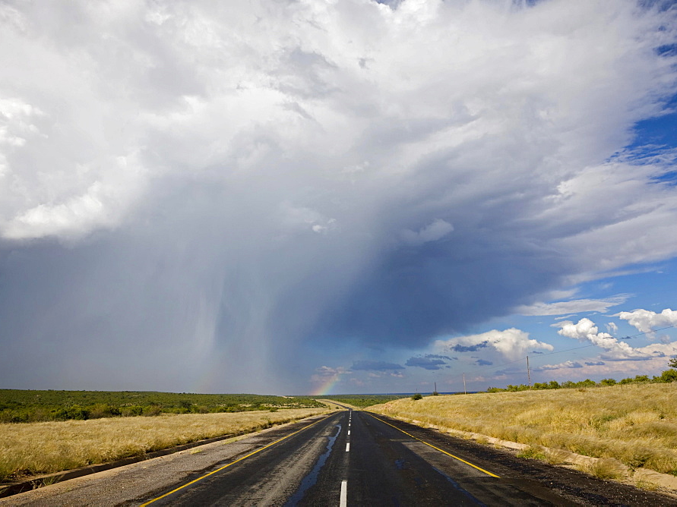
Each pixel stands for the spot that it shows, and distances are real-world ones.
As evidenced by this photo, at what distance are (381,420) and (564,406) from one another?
71.6 ft

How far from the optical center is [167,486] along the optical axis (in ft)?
33.3

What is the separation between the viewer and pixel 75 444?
15.3m

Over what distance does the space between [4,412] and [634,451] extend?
47207mm

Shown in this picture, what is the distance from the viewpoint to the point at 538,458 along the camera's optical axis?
1442 centimetres

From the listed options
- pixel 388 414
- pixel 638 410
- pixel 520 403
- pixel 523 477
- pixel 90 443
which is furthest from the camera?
pixel 388 414

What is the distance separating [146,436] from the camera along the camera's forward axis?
19452 millimetres

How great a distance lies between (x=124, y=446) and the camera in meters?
15.5

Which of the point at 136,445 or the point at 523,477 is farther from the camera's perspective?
the point at 136,445

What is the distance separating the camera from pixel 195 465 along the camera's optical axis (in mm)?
13514

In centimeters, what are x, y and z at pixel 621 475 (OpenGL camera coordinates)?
(772, -610, -1079)

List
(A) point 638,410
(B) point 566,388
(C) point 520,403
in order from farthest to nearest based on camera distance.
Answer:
(B) point 566,388 > (C) point 520,403 > (A) point 638,410

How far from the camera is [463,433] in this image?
2432 centimetres

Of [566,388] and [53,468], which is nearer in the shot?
[53,468]

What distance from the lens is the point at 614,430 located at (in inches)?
692

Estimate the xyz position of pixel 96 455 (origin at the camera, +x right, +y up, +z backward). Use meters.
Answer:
(-8.69, -7.28, -13.79)

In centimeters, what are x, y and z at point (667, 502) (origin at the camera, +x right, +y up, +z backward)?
(690, -526, -831)

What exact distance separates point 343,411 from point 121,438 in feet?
217

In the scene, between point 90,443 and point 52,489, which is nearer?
point 52,489

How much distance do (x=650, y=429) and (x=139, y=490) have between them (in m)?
19.0

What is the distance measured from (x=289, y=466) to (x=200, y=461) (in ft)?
12.4

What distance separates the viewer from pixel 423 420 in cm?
3933

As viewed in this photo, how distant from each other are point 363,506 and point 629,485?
23.5 ft
